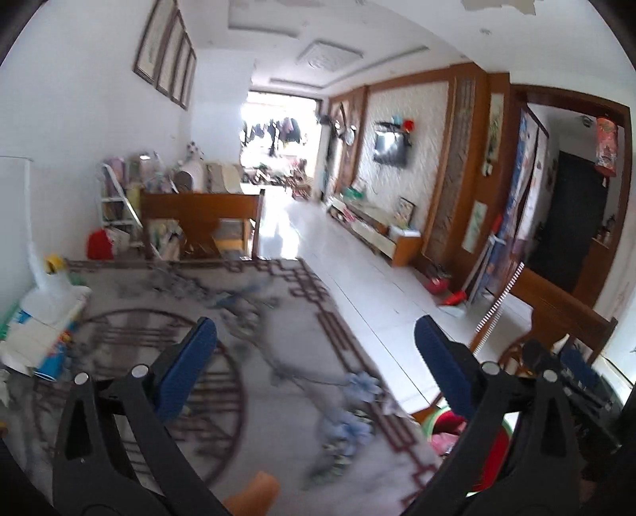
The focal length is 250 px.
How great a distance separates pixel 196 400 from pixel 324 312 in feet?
1.124

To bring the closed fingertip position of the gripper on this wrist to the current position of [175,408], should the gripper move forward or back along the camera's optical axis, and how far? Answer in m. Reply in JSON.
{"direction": "back", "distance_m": 0.067}

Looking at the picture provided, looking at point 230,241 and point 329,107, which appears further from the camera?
point 329,107

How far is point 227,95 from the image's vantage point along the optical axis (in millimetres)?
2827

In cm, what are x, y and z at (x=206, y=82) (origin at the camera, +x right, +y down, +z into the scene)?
(-150.3, -229.0, 253.5)

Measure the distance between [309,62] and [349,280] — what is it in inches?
124.99

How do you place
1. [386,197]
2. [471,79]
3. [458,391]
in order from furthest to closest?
[386,197] → [471,79] → [458,391]

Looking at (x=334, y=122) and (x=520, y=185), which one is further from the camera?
(x=334, y=122)

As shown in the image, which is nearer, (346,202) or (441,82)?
(441,82)

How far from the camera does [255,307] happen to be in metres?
0.526

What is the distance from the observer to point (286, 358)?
15.93 inches

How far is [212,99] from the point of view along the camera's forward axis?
2.757 metres

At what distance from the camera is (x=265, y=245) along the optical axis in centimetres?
269.5

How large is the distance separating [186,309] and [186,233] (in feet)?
1.019

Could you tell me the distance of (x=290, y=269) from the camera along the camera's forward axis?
71.0 centimetres

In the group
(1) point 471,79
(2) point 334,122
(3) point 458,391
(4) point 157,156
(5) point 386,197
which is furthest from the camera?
(2) point 334,122

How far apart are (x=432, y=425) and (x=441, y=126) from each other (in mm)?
2800

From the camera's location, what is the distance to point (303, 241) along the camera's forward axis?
9.765ft

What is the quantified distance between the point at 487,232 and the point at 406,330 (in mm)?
1171

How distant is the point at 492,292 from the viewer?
2.144 meters

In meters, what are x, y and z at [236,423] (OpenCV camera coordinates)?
(-0.112, 0.246, 0.266)

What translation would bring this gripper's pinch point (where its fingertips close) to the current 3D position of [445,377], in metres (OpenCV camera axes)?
(0.051, 0.016, -0.053)

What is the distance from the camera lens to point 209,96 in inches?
106.33

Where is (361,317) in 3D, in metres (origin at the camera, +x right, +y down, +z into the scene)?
(0.335, 0.507, 1.737)

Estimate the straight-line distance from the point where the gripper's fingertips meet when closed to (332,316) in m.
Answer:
0.425

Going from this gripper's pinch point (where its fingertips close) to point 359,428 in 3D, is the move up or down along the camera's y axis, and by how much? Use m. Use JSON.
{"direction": "down", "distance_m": 0.229}

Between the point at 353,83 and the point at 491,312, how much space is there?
4.313 m
